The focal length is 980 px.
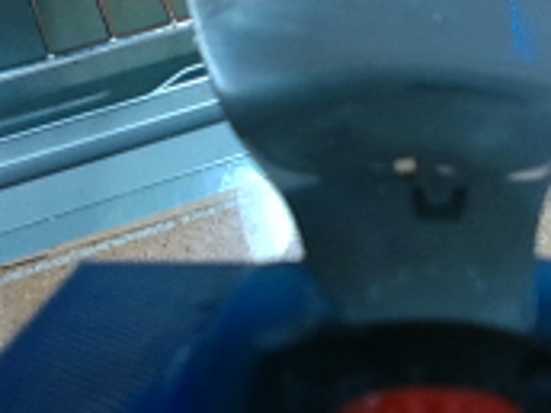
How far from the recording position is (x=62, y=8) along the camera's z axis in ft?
0.93

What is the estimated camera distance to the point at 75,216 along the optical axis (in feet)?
1.08

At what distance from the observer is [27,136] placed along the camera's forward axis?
1.044ft

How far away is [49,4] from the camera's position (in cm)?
28.3

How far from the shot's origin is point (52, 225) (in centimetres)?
32.8

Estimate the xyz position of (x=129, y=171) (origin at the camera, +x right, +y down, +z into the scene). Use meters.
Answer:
(-0.049, -0.012, 0.332)

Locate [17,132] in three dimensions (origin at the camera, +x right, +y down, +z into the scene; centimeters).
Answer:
(-8.3, -2.4, 31.9)

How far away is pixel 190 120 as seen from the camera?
1.091 ft

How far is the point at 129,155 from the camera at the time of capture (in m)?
0.33

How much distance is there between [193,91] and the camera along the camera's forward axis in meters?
0.33

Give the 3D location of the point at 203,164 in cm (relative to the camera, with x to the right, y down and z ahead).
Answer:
(-2.5, -1.4, 33.7)

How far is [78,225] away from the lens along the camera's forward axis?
0.33 meters
